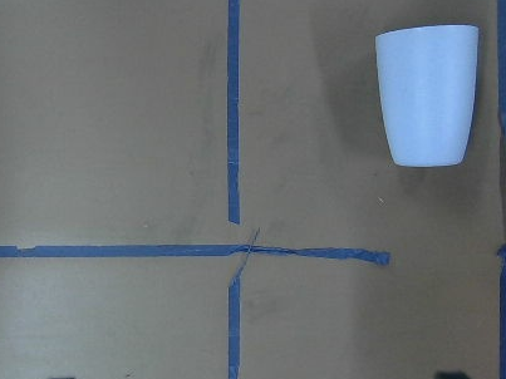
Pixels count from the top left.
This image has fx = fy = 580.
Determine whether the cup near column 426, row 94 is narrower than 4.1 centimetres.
No.
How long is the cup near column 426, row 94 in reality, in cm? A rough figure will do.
It comes to about 11 centimetres.
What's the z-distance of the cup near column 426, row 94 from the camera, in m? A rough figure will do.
Its depth is about 0.45 metres.
